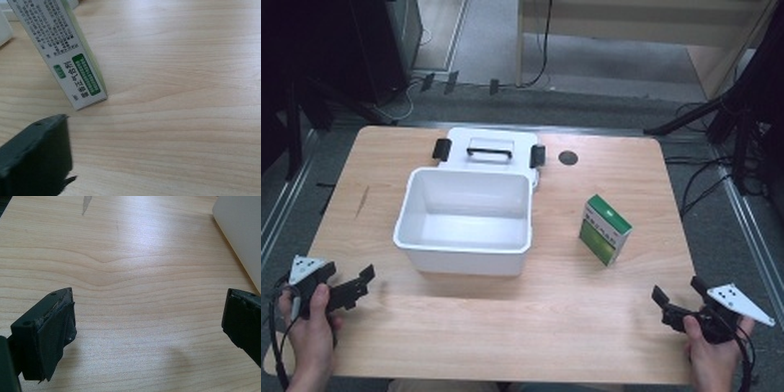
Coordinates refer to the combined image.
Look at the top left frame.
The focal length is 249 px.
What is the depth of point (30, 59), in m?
0.28
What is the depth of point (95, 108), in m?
0.20
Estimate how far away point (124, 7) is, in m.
0.35
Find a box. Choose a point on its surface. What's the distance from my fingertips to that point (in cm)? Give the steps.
Where the fingertips would meet: pixel (183, 124), depth ≈ 11.2 cm
Box: pixel (50, 34), depth ≈ 15.7 cm
Ahead = object depth − fingertip depth = 15.7 − 11.2 = 4.5 cm
Right of the fingertips ≈ -8.1 cm
Down from the fingertips ≈ -5.5 cm
Distance = √(ahead² + right² + down²) = √(4.5² + (-8.1)² + (-5.5)²) = 10.8 cm
